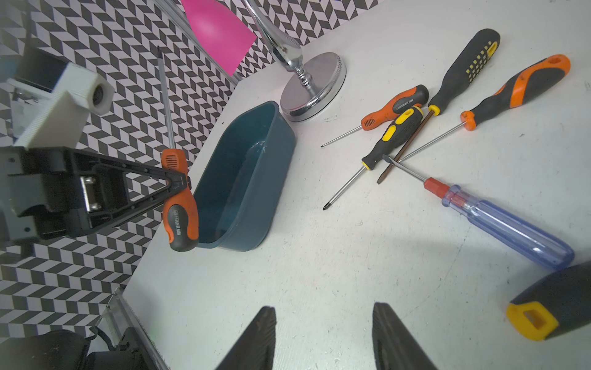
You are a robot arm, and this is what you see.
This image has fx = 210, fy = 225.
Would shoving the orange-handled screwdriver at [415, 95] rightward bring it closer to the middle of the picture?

no

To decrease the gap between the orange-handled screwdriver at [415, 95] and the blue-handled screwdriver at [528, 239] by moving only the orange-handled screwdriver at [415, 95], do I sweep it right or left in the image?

right

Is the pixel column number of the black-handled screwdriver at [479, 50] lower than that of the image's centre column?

no

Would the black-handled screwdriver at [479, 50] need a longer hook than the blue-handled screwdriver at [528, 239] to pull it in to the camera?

yes

